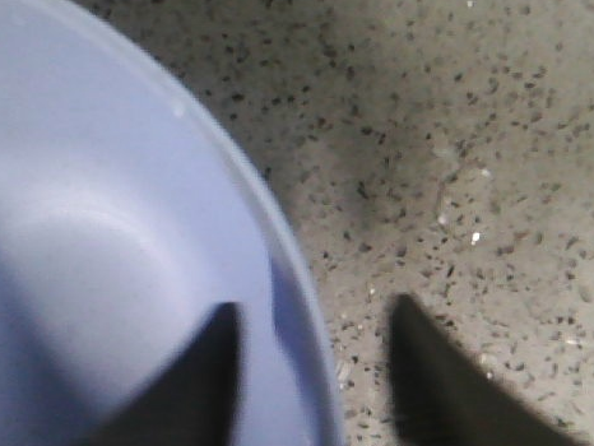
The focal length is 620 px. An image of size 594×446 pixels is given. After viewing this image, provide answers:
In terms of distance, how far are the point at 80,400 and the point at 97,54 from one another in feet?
0.27

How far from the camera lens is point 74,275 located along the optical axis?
15.5 centimetres

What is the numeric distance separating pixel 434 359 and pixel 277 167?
0.08 m

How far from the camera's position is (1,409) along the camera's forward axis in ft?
0.52

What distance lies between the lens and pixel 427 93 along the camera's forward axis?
15.0 centimetres

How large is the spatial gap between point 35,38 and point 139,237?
0.05 m

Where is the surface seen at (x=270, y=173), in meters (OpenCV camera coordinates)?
(-0.007, -0.012, 0.157)

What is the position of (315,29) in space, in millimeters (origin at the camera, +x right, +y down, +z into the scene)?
(5, -48, 153)

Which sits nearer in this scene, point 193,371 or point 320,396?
point 193,371

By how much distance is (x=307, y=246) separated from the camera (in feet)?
0.52

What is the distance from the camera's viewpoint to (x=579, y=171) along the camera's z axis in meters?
0.15

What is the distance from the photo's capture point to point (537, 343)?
0.499 feet

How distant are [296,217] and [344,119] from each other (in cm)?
2.7

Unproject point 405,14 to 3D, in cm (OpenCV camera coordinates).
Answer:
(2.7, -5.1, 14.9)

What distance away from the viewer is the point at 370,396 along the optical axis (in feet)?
0.52

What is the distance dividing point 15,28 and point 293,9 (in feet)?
0.21

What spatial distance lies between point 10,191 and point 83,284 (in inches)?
1.08

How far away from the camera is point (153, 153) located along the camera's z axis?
0.471ft

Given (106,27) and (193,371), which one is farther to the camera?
(106,27)

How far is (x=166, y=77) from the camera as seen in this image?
15.6 cm

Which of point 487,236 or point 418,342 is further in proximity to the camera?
point 487,236
